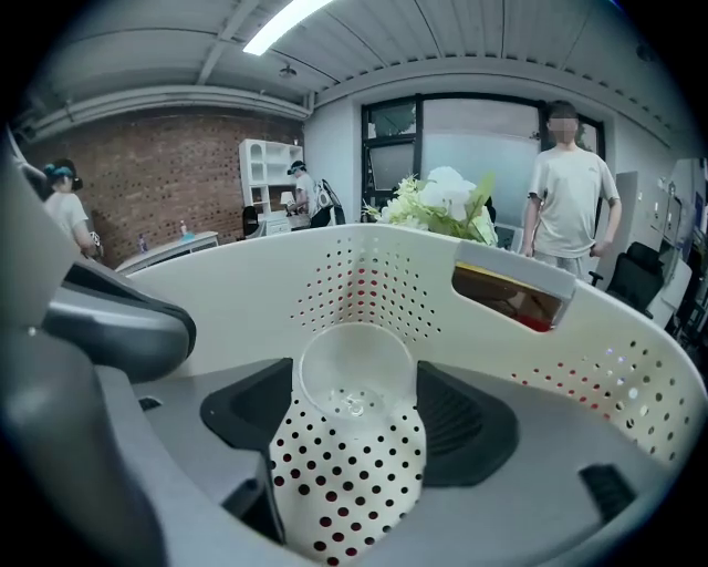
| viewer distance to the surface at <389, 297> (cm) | 15 |
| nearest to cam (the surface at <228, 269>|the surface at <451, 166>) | surface at <228, 269> |
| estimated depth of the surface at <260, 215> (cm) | 221 |
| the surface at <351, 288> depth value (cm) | 16 |
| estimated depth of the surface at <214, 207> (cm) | 179 |
